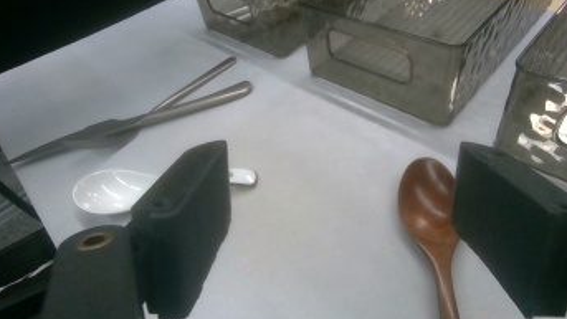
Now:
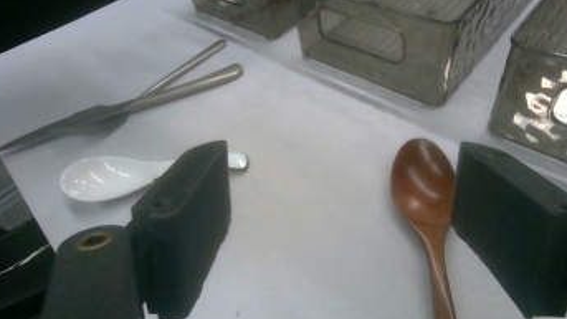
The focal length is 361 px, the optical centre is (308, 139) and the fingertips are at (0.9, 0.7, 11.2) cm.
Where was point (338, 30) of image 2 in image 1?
[345, 50]
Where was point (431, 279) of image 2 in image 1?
[438, 298]
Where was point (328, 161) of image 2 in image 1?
[335, 178]
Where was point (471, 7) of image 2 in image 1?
[477, 31]
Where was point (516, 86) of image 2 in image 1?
[521, 108]
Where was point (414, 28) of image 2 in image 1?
[420, 50]
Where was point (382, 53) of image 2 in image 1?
[389, 73]
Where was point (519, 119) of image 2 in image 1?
[524, 140]
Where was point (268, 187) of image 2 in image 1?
[276, 203]
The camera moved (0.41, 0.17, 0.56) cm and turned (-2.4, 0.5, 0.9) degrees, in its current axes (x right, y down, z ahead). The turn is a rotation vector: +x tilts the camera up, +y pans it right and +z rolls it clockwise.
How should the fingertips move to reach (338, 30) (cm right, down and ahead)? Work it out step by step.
In image 1: (345, 50)
Lens distortion: small
Corrected for the turn = (345, 50) rotated by (2.4, -0.5, -0.9) degrees = (341, 33)
Parallax in x = 341 - 338 = 3 px, too small to triangulate
Depth by eye ≈ 30.3 cm
Right of the camera = (x - centre x) * depth / focal length = (338 - 308) * 30.3 / 361 = 2.5 cm
Down from the camera = (y - centre y) * depth / focal length = (30 - 139) * 30.3 / 361 = -9.1 cm
From the fingertips = (right, down, depth) - fingertips = (2.5, -9.1, 30.3) - (0.9, 0.7, 11.2) = (1.6, -9.8, 19.1) cm
Between the fingers? no
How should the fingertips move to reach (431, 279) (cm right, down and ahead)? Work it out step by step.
In image 1: (438, 298)
Lens distortion: small
Corrected for the turn = (438, 298) rotated by (2.4, -0.5, -0.9) degrees = (435, 278)
Parallax in x = 435 - 431 = 4 px, too small to triangulate
Depth by eye ≈ 19.2 cm
Right of the camera = (x - centre x) * depth / focal length = (431 - 308) * 19.2 / 361 = 6.5 cm
Down from the camera = (y - centre y) * depth / focal length = (279 - 139) * 19.2 / 361 = 7.4 cm
From the fingertips = (right, down, depth) - fingertips = (6.5, 7.4, 19.2) - (0.9, 0.7, 11.2) = (5.6, 6.7, 8.0) cm
Between the fingers? no
